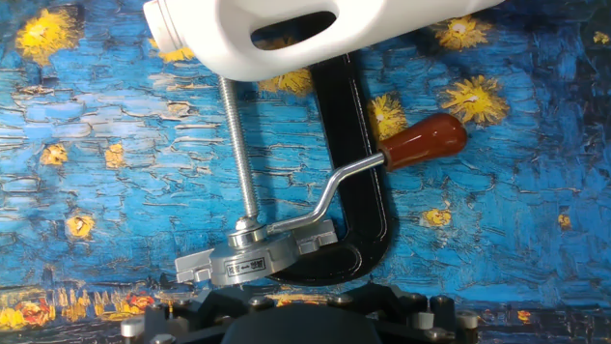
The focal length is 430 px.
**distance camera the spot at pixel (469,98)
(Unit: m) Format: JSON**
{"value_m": 0.430}

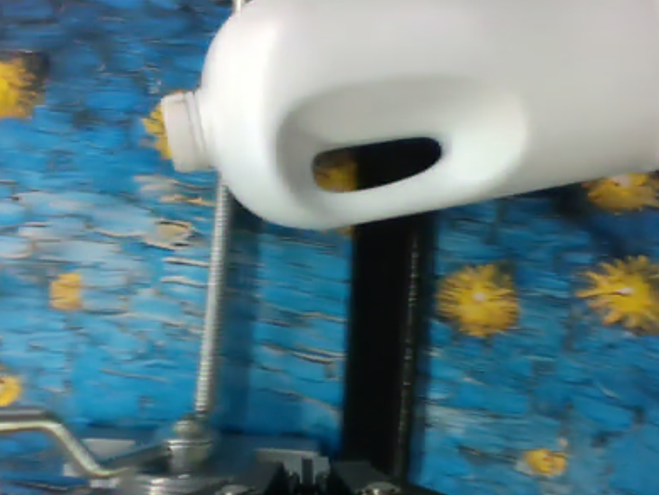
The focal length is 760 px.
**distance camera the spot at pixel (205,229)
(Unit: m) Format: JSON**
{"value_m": 0.479}

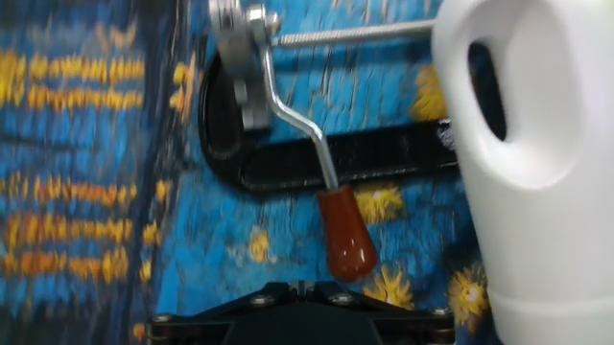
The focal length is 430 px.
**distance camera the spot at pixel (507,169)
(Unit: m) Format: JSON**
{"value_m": 0.294}

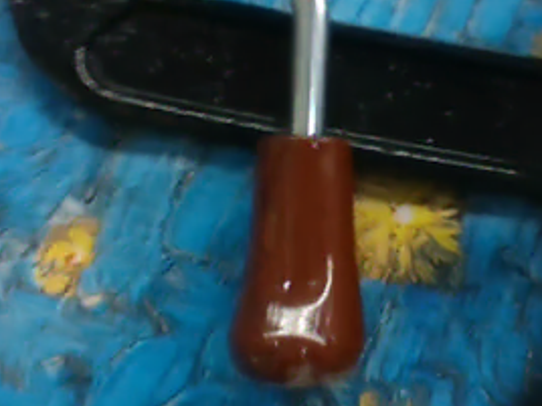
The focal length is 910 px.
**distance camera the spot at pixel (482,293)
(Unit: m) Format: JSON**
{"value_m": 0.309}

